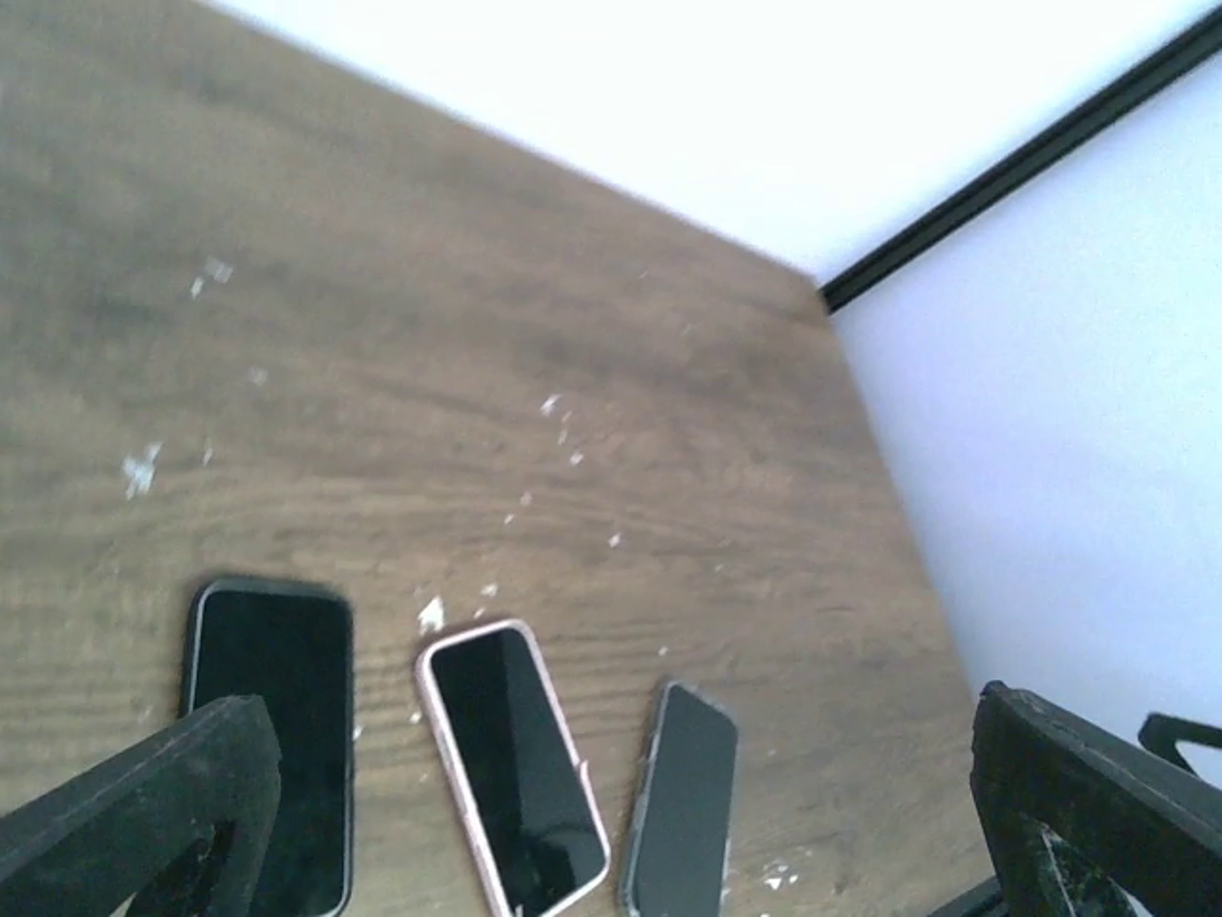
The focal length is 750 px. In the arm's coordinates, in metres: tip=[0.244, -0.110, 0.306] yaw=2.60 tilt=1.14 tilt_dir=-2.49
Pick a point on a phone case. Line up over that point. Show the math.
Phone case: at (434, 707)
Spot straight below the gripper: (143, 880)
Error right in the picture ≈ 0.110 m
Error up in the picture ≈ 0.083 m
Picture right, in the arm's axes = (cos(yaw), sin(yaw)) = (cos(2.60), sin(2.60)) = (-0.857, 0.516)
Picture up, in the arm's axes = (-sin(yaw), cos(yaw)) = (-0.516, -0.857)
Move = error right × picture right + error up × picture up = 0.110 × (-0.857, 0.516) + 0.083 × (-0.516, -0.857) = (-0.137, -0.014) m
Target = tip + move = (0.244, -0.110) + (-0.137, -0.014) = (0.107, -0.124) m
Distance to move = √((-0.137)² + (-0.014)²) = 0.138 m
Lined up before the move (within 0.02 m)? 0.138 ≥ 0.02, so no
